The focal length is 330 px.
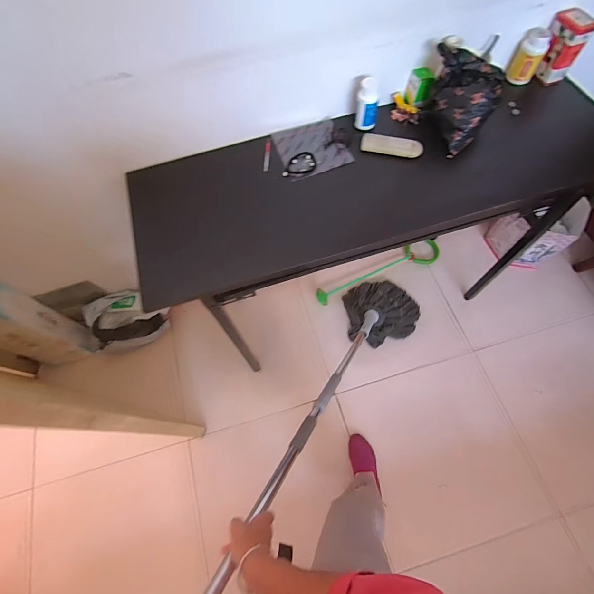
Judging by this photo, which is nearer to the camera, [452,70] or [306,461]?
[452,70]

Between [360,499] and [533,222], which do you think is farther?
[533,222]

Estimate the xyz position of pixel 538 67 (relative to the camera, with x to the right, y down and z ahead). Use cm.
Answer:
(64.5, -61.1, 89.9)

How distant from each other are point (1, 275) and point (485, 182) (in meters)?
1.554

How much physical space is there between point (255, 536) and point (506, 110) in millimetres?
1131

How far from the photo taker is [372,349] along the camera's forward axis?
135.6 cm

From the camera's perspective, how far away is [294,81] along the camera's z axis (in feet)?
3.207

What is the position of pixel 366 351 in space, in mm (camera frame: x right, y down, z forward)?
(287, 231, 1351)

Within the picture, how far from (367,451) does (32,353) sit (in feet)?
4.110

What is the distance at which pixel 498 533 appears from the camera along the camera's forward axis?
1238 millimetres

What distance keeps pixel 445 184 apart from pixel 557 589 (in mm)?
1391

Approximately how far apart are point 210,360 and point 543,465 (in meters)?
1.309

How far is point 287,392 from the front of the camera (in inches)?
52.60

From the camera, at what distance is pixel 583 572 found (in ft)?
3.432

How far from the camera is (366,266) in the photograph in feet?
4.889

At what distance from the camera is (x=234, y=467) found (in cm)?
121.3

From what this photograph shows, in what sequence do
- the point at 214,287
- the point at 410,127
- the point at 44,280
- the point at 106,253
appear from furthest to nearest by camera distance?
the point at 106,253, the point at 44,280, the point at 410,127, the point at 214,287

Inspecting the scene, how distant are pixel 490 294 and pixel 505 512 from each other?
85.0cm

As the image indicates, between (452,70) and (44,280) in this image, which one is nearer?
(452,70)

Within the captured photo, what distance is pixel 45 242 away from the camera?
48.12 inches

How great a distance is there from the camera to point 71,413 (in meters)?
0.557

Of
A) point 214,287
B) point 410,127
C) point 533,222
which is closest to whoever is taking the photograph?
point 214,287

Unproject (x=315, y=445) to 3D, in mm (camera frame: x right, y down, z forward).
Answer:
(75, 600, 1301)
